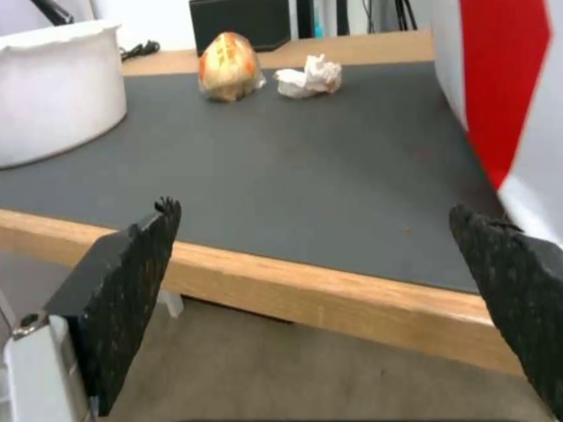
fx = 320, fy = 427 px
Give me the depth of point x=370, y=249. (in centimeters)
Approximately 18.7 cm.
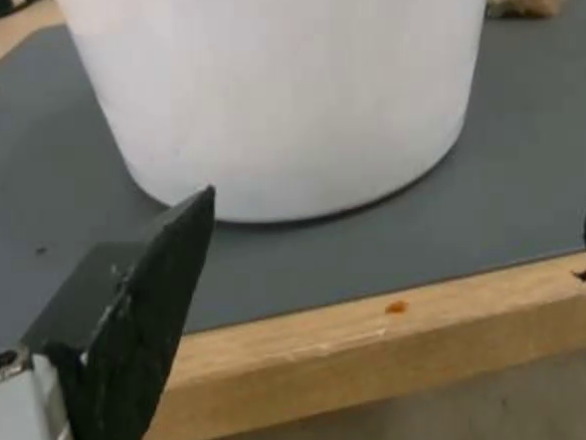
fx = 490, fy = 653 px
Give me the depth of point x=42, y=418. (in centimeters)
Approximately 7.4 cm.
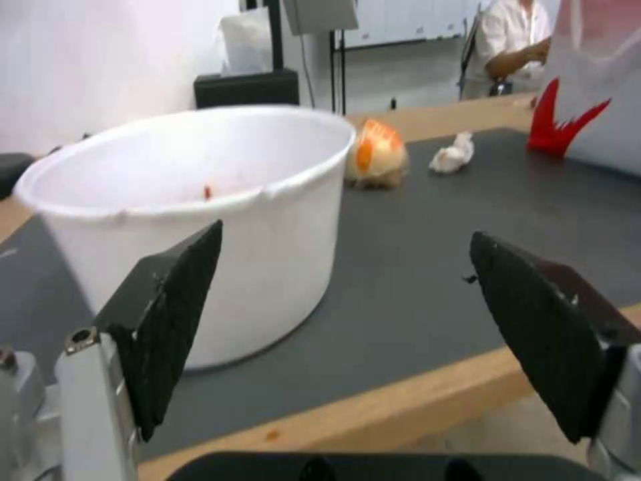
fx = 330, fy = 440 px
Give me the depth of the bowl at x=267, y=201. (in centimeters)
Approximately 16.9 cm.
